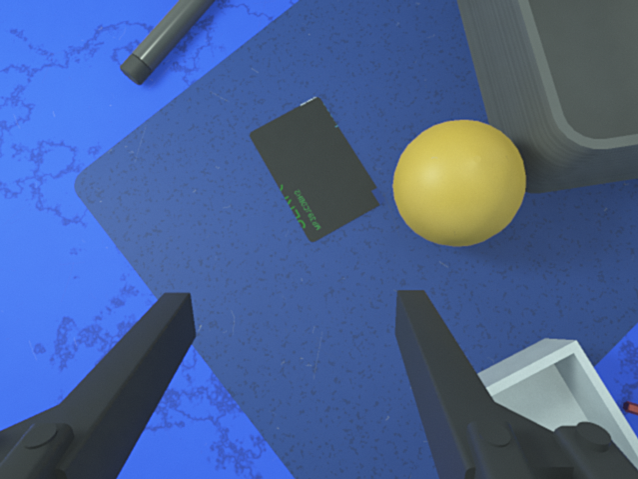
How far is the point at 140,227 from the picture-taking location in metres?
0.253

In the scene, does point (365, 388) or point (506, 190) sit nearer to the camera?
point (506, 190)

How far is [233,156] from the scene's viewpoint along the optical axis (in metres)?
0.260

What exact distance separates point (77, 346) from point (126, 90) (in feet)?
0.565

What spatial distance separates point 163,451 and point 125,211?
0.480 ft

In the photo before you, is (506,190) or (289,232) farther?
(289,232)

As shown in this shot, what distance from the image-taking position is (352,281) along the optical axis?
0.783ft

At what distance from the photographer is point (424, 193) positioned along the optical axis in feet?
0.625

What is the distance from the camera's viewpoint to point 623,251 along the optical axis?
234 millimetres

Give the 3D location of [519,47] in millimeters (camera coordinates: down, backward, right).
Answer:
(-100, -207, 105)

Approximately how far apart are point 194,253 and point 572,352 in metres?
0.215

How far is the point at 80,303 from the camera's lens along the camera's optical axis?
24.5 centimetres

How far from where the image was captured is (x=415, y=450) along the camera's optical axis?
217 mm

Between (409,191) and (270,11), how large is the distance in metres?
0.182

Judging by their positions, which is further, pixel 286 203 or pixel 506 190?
pixel 286 203

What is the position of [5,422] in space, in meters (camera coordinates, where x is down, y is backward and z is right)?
(0.107, -0.232, -0.184)

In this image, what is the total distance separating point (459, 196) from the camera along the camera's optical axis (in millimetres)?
183
